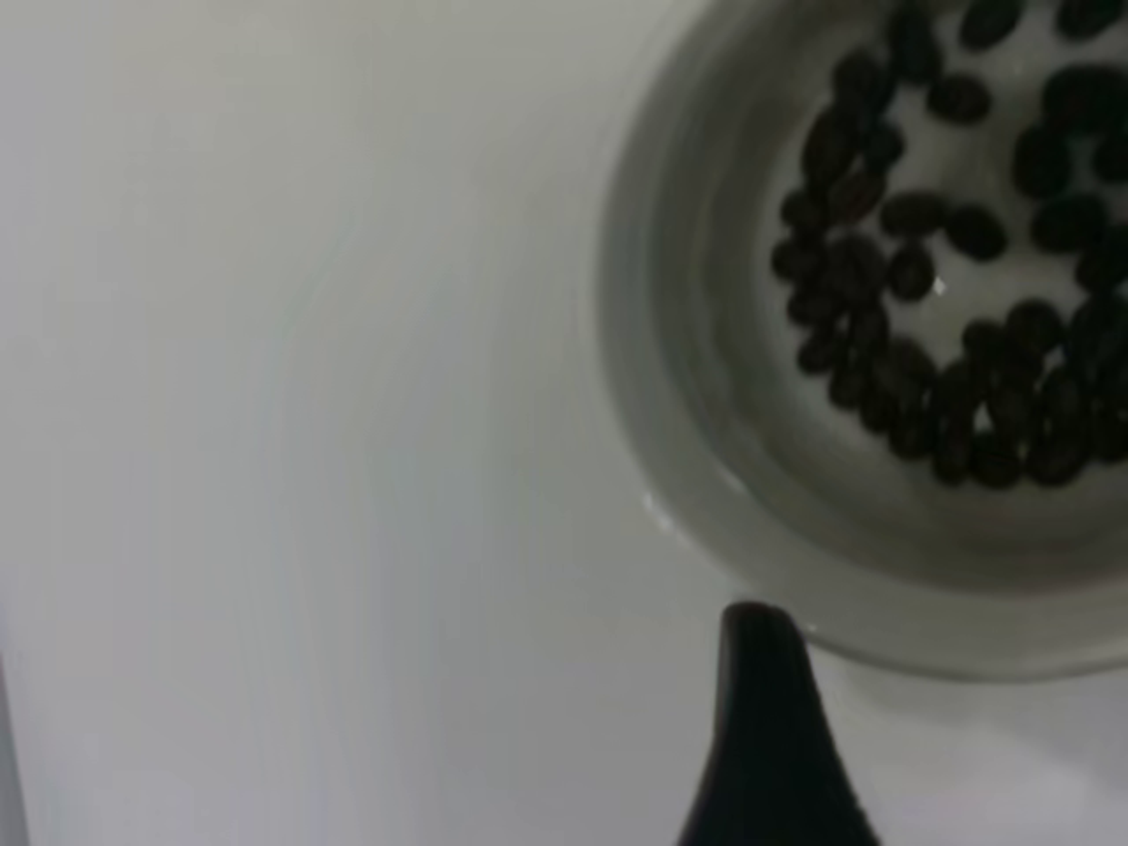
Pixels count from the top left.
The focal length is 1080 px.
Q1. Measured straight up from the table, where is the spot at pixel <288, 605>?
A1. 0mm

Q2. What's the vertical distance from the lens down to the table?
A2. 214mm

